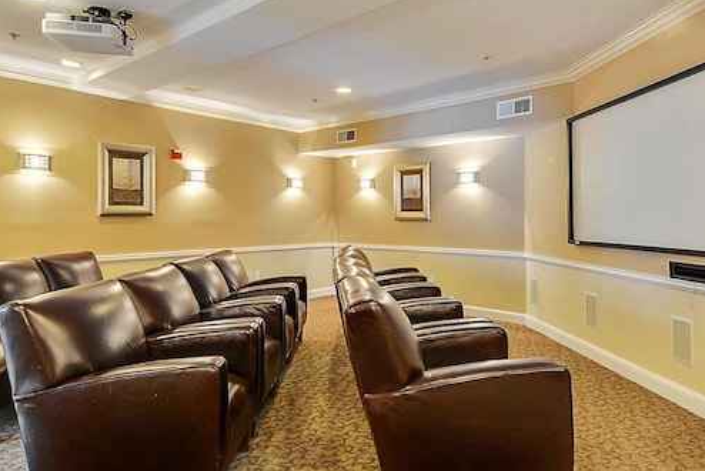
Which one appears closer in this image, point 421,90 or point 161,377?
point 161,377

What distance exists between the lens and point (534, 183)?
5.14 meters

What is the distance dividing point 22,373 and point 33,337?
0.48ft

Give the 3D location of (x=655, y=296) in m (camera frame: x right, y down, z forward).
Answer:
(2.15, 0.42, 3.44)

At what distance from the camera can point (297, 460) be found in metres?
2.52

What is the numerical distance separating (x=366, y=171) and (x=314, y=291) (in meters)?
1.99

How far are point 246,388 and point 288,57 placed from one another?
9.42 feet

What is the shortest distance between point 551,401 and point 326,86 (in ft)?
13.1

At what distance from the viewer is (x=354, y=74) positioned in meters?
4.57

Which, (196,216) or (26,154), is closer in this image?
(26,154)

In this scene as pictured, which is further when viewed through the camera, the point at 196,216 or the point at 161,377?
the point at 196,216

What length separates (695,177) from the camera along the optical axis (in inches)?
119

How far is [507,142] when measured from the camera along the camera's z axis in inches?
216

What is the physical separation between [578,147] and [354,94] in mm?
2430

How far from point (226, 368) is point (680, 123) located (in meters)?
3.19

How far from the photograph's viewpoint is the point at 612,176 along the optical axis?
3.83 meters

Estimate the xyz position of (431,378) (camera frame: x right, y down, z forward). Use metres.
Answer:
(0.31, 0.56, 1.91)

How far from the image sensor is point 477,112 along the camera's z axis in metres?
5.17

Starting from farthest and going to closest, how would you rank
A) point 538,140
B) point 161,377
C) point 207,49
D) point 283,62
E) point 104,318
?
point 538,140 > point 283,62 > point 207,49 > point 104,318 > point 161,377

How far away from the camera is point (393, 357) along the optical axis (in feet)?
6.21

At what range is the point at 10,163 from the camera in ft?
13.7

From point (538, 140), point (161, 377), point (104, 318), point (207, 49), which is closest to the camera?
point (161, 377)

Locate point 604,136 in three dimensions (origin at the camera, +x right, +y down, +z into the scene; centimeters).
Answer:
(209, -83, 392)
